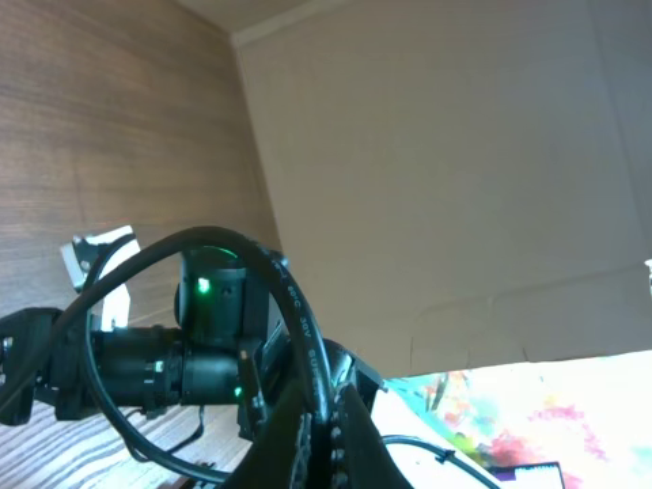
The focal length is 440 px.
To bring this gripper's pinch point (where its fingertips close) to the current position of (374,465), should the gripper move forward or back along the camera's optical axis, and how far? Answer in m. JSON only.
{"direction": "back", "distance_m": 0.036}

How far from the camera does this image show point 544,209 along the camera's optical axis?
0.77m

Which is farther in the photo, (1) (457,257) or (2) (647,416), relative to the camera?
(2) (647,416)

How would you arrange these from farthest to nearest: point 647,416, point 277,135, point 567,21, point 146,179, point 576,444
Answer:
1. point 576,444
2. point 647,416
3. point 277,135
4. point 567,21
5. point 146,179

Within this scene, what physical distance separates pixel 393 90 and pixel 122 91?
474 mm

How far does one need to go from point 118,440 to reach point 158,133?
0.42 m

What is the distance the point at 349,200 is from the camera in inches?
34.97

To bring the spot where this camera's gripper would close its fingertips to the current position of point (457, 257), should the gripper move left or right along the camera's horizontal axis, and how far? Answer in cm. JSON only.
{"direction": "right", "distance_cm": 24.8}

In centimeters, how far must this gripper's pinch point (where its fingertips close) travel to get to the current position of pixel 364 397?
22.7

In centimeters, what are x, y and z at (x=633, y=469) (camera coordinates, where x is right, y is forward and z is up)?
(136.4, 193.3, -99.7)

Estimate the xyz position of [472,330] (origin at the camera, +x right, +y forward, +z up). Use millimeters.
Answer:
(277, 836, -164)

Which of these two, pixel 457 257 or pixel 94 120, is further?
pixel 457 257

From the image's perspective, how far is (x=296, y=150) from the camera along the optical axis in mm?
917

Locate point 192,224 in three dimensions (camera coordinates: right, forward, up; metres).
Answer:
(-0.210, 0.692, 0.031)

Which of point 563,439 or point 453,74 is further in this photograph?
point 563,439

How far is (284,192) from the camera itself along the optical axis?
939mm

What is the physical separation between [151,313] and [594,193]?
0.73 metres

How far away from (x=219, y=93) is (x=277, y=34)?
0.18 m

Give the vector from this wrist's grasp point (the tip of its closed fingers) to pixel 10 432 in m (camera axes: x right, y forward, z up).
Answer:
(-0.285, 0.298, -0.137)

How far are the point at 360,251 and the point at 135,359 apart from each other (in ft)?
2.08

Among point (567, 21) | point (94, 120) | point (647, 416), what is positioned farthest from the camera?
point (647, 416)

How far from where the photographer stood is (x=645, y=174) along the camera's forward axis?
0.71 metres

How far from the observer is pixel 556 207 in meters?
0.77

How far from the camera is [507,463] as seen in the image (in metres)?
2.17

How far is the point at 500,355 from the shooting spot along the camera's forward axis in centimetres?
82.3

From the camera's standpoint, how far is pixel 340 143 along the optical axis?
88.1 centimetres

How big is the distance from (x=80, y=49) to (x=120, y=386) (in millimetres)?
469
